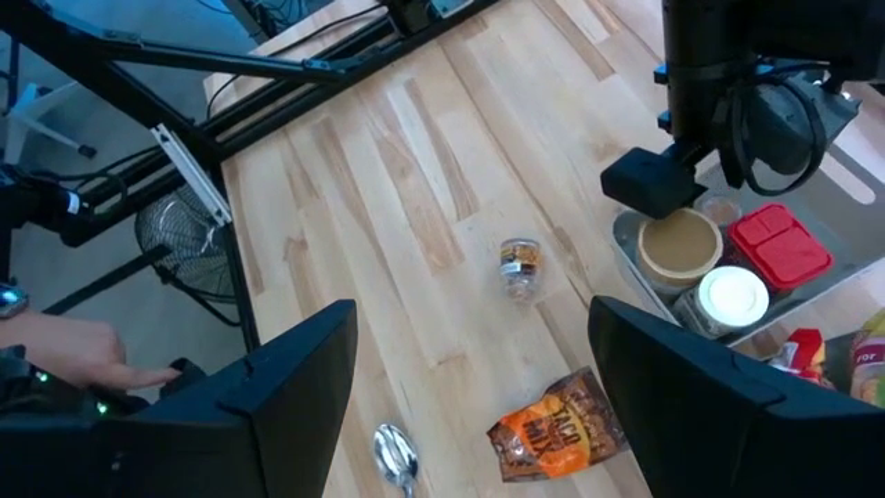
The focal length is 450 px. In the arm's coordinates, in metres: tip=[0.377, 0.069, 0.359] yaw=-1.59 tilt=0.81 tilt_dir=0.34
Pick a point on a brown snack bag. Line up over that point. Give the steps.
Brown snack bag: pixel (557, 436)
Going straight down, the gripper lands at: (584, 402)
Error right in the picture: about -0.025 m
Error up in the picture: about -0.029 m
Picture right, in the arm's axes = (cos(yaw), sin(yaw)) = (cos(-1.59), sin(-1.59)) = (-0.019, -1.000)
Picture up, in the arm's axes = (-sin(yaw), cos(yaw)) = (1.000, -0.019)
Move = error right * picture right + error up * picture up = -0.025 * (-0.019, -1.000) + (-0.029) * (1.000, -0.019) = (-0.029, 0.026) m
New position = tip + move = (0.377, 0.069) + (-0.029, 0.026) = (0.348, 0.095) m
Distance to move = sqrt((-0.029)^2 + 0.026^2) = 0.039 m
Lined up before the move (within 0.02 m)? 0.039 >= 0.02, so no
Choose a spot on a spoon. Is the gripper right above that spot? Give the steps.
Spoon: pixel (394, 450)
Going straight down, the gripper lands at: (584, 402)
Error right in the picture: about -0.185 m
Error up in the picture: about -0.044 m
Picture right, in the arm's axes = (cos(yaw), sin(yaw)) = (cos(-1.59), sin(-1.59)) = (-0.019, -1.000)
Picture up, in the arm's axes = (-sin(yaw), cos(yaw)) = (1.000, -0.019)
Move = error right * picture right + error up * picture up = -0.185 * (-0.019, -1.000) + (-0.044) * (1.000, -0.019) = (-0.040, 0.186) m
New position = tip + move = (0.377, 0.069) + (-0.040, 0.186) = (0.337, 0.255) m
Distance to move = sqrt((-0.040)^2 + 0.186^2) = 0.190 m
Lined up (within 0.02 m)? 0.190 >= 0.02, so no
